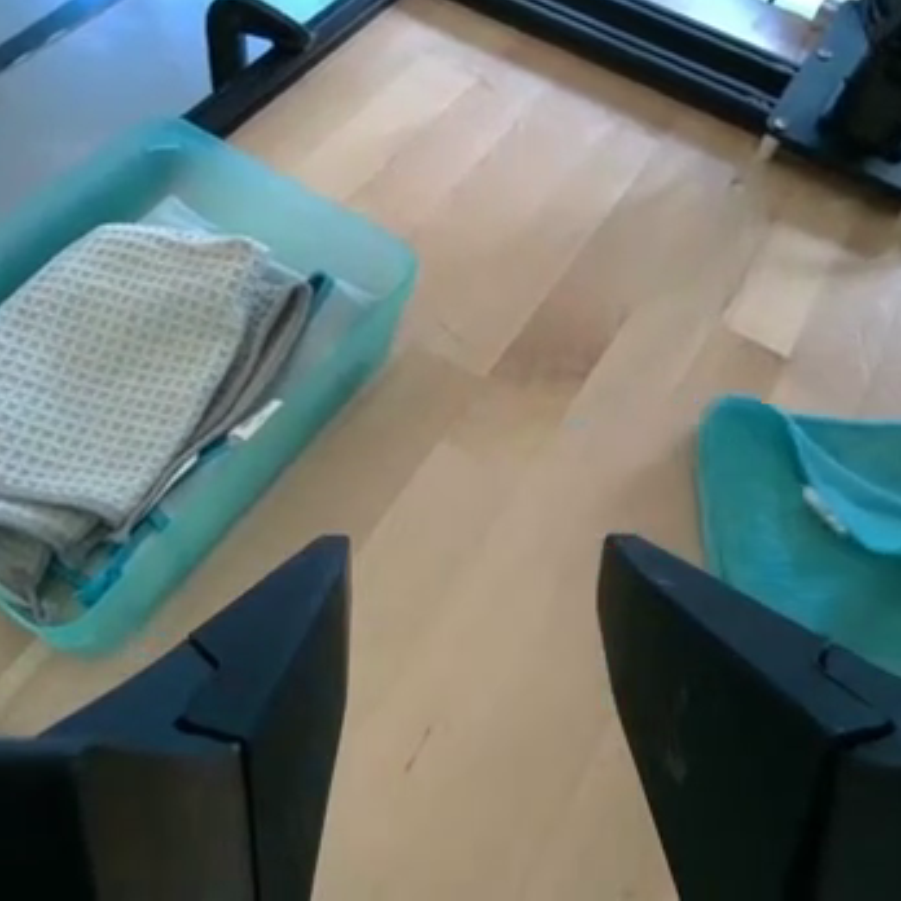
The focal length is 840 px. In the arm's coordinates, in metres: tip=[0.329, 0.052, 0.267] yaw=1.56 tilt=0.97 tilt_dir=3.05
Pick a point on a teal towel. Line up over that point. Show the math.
Teal towel: pixel (834, 513)
Where the gripper would land: (339, 888)
Offset right in the picture ≈ 0.253 m
Offset up in the picture ≈ 0.178 m
Picture right, in the arm's axes = (cos(yaw), sin(yaw)) = (cos(1.56), sin(1.56)) = (0.011, 1.000)
Picture up, in the arm's axes = (-sin(yaw), cos(yaw)) = (-1.000, 0.011)
Move = offset right × picture right + offset up × picture up = 0.253 × (0.011, 1.000) + 0.178 × (-1.000, 0.011) = (-0.175, 0.255) m
Target = tip + move = (0.329, 0.052) + (-0.175, 0.255) = (0.154, 0.307) m
Length of the move = √((-0.175)² + 0.255²) = 0.309 m
Lined up before the move (within 0.02 m)? 0.309 ≥ 0.02, so no
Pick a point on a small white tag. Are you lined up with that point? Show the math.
Small white tag: pixel (252, 423)
Where the gripper would land: (339, 888)
Offset right in the picture ≈ -0.051 m
Offset up in the picture ≈ 0.174 m
Picture right, in the arm's axes = (cos(yaw), sin(yaw)) = (cos(1.56), sin(1.56)) = (0.011, 1.000)
Picture up, in the arm's axes = (-sin(yaw), cos(yaw)) = (-1.000, 0.011)
Move = offset right × picture right + offset up × picture up = -0.051 × (0.011, 1.000) + 0.174 × (-1.000, 0.011) = (-0.175, -0.049) m
Target = tip + move = (0.329, 0.052) + (-0.175, -0.049) = (0.154, 0.003) m
Length of the move = √((-0.175)² + (-0.049)²) = 0.182 m
Lined up (within 0.02 m)? 0.182 ≥ 0.02, so no
